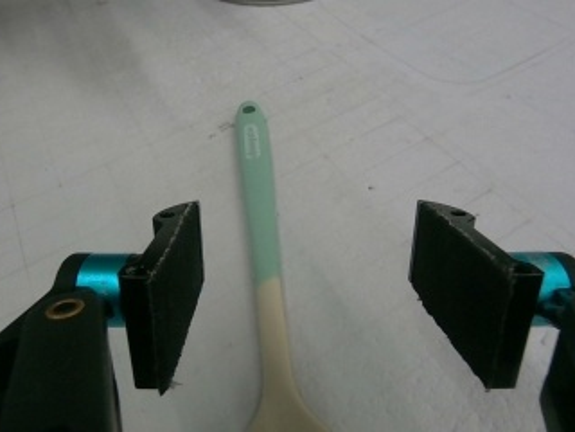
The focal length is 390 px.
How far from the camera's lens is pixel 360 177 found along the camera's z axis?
183mm

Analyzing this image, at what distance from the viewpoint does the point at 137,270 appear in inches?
2.74

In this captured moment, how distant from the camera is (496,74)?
22.3 cm

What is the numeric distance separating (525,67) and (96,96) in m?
0.250

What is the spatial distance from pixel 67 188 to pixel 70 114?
0.194 ft

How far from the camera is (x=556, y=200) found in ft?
0.562

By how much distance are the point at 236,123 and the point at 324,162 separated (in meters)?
0.054

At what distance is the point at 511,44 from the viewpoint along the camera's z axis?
0.783 feet

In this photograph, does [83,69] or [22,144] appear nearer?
[22,144]

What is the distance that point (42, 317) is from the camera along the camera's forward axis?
2.42 inches

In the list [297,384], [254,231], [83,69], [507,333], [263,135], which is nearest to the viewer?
[507,333]

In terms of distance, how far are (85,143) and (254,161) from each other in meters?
0.095

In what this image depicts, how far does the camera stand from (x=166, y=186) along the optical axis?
0.609ft

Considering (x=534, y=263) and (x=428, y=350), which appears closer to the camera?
(x=534, y=263)

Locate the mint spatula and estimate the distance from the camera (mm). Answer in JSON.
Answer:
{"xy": [263, 216], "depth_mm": 172}

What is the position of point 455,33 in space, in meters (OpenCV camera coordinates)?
(0.105, -0.114, 0.248)

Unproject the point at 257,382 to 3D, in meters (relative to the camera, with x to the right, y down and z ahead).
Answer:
(-0.010, 0.057, 0.133)

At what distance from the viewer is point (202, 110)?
21.7cm
